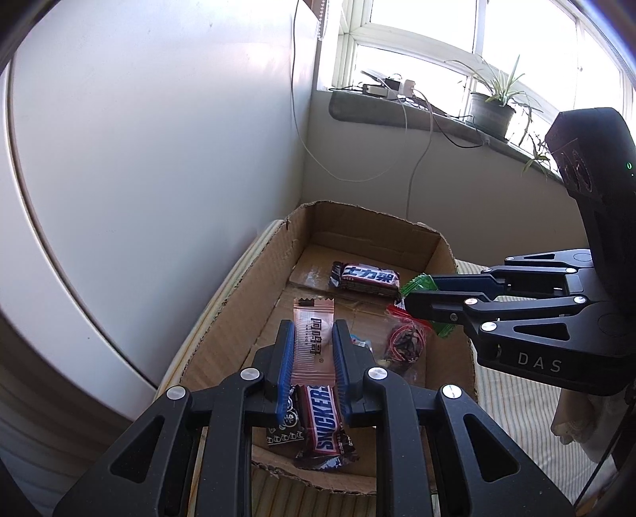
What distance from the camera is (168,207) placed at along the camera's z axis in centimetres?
16.7

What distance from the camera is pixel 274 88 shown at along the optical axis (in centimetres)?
29.7

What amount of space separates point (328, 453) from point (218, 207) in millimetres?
252

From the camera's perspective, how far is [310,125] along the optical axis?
562mm

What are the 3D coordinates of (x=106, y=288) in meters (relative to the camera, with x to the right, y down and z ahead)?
(-0.131, 0.016, 0.113)

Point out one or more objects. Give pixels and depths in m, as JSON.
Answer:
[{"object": "brown bar", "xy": [324, 421], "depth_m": 0.134}, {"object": "pink wafer packet", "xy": [313, 338], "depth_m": 0.117}]

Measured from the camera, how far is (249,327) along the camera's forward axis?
0.189m

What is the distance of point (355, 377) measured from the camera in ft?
0.254

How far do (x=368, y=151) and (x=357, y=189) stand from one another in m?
0.113

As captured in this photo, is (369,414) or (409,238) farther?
(409,238)

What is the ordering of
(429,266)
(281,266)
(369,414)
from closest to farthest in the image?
(369,414) → (281,266) → (429,266)

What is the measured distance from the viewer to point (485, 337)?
0.245ft

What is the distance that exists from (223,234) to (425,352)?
0.255 metres

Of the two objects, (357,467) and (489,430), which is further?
(357,467)

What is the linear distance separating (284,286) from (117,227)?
171 mm

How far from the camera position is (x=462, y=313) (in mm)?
106

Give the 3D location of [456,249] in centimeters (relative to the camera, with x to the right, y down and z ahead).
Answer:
(44.9, -4.7, 67.4)

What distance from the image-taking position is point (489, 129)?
1.553ft
